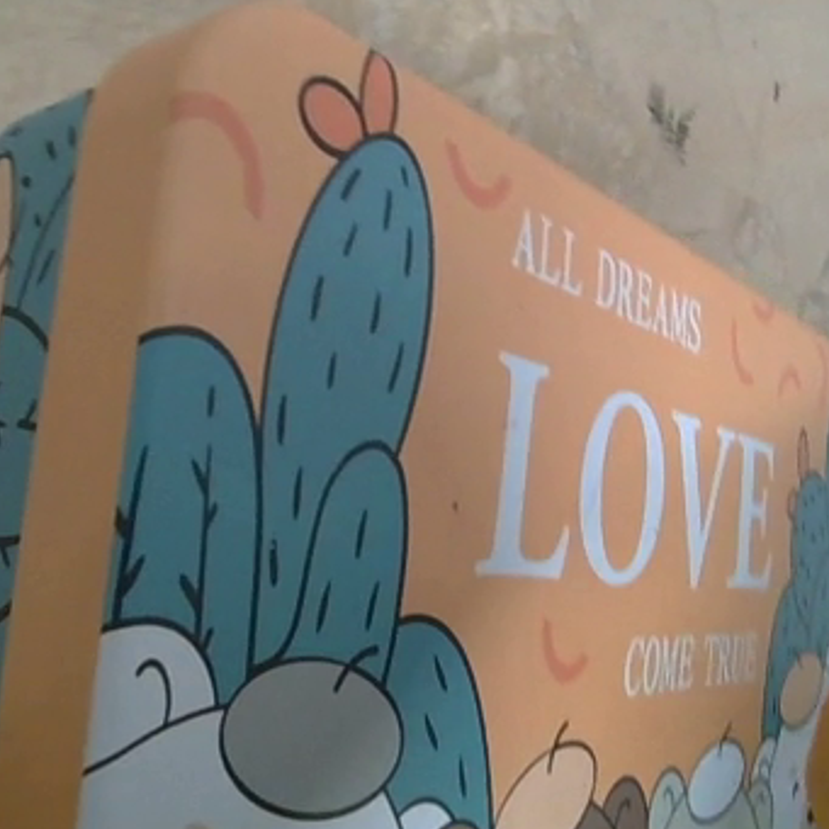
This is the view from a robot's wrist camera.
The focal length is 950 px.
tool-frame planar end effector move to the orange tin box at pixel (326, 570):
Left by 0mm / up by 21mm.
